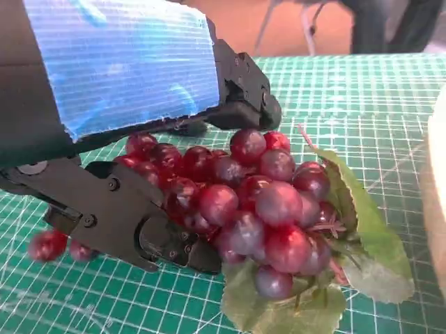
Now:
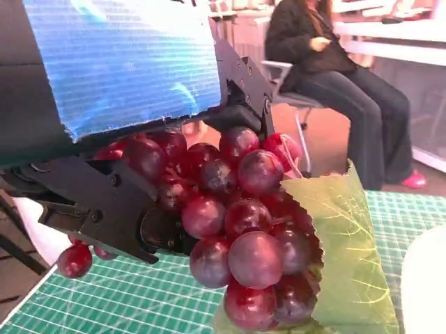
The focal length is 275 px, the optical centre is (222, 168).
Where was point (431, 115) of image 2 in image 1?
out of view
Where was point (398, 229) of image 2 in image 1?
[424, 93]
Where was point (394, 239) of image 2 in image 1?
[418, 103]
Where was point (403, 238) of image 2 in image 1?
[429, 101]
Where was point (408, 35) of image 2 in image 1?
out of view
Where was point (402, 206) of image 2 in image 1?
[431, 67]
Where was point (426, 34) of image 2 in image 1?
out of view
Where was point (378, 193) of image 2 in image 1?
[399, 57]
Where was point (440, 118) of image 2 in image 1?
out of view
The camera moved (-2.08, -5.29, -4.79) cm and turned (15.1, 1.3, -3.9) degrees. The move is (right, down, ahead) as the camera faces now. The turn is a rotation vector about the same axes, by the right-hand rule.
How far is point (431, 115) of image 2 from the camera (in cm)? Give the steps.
Match in image 1: out of view, so can't triangulate
Depth by eye ≈ 153.8 cm
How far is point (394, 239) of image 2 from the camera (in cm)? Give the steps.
Match in image 1: (418, 103)
Lens distortion: small
With the camera's turn undone = (418, 103) rotated by (-15.1, -1.3, 3.9) degrees = (406, 190)
Disparity in y = 190 - 239 = -49 px
Pixels from centre = 190 - 168 = 22 px
Depth = (focal length · move down - pixels from centre · move ahead) / disparity = (275 · (-5.29) - 22 · (-4.79)) / (-49) = (-1454.75 - (-105.38)) / (-49) = -1349.37 / (-49) = 27.5 cm
